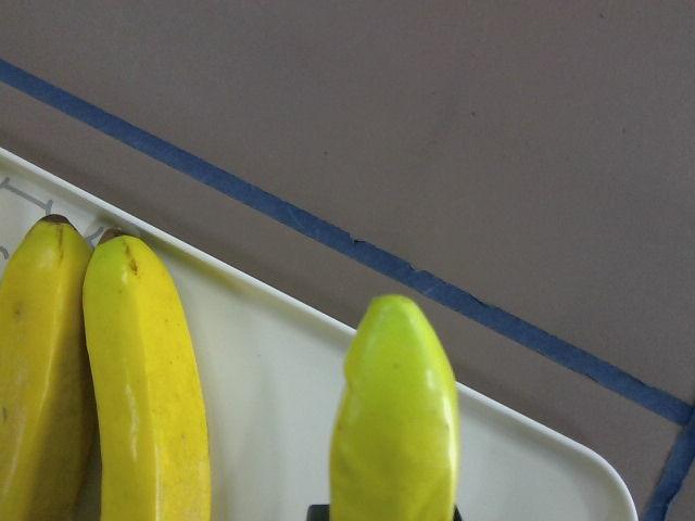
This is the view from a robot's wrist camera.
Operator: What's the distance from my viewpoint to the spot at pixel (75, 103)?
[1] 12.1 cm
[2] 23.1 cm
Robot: [2]
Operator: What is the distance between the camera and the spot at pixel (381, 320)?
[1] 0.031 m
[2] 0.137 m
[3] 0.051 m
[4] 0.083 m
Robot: [2]
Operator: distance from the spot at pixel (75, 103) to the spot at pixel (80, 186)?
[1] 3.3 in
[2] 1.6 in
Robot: [2]
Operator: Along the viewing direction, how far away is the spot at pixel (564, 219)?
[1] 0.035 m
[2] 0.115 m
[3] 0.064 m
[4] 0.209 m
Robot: [4]
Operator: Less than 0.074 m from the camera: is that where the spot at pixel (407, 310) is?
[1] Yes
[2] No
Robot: [2]
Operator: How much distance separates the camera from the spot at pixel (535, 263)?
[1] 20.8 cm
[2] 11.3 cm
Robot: [1]
